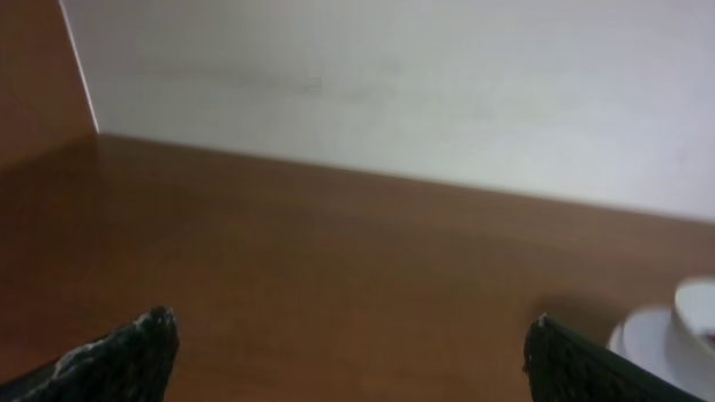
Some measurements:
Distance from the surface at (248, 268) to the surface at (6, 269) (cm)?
Looks like 22.5 cm.

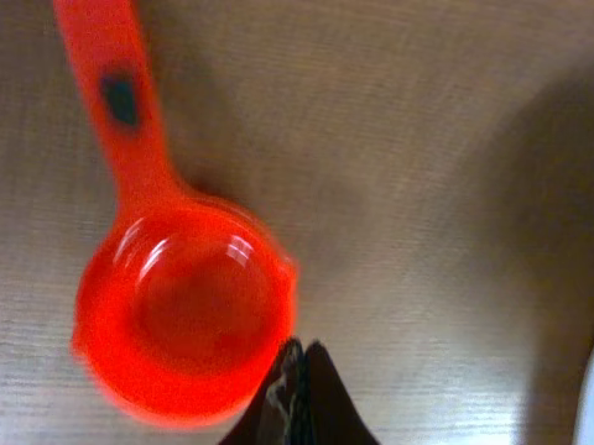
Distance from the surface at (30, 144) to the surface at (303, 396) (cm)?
Looks like 12.1 cm.

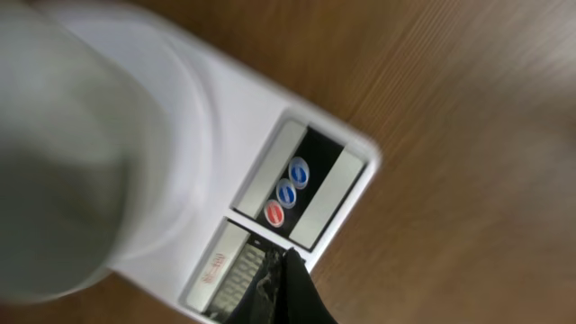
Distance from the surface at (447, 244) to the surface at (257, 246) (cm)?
Looks like 12.0 cm.

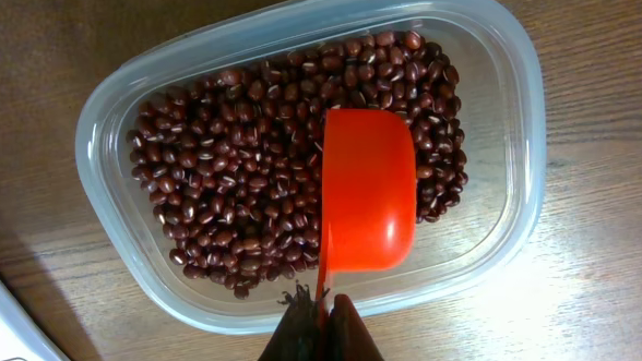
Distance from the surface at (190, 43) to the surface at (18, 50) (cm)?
Looks like 13.7 cm.

